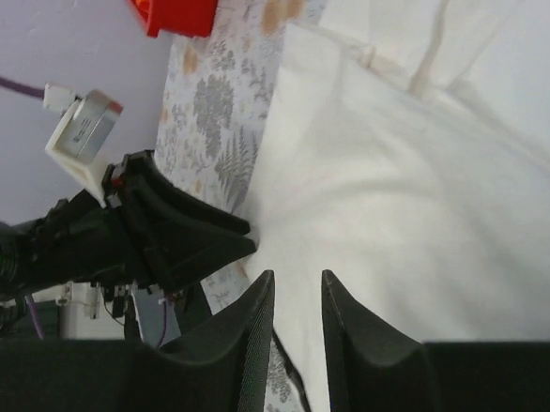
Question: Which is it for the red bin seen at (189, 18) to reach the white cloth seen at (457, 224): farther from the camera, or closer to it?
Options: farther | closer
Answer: closer

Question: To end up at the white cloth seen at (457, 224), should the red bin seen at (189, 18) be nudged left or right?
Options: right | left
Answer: right

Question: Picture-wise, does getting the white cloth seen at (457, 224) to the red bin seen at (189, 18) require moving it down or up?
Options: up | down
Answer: up

